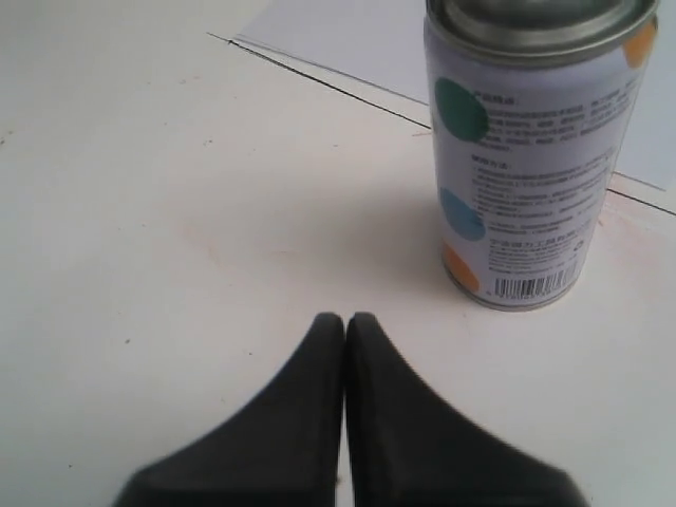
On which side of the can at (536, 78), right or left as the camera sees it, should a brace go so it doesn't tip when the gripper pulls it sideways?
left

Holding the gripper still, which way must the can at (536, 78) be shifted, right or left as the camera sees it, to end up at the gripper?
left

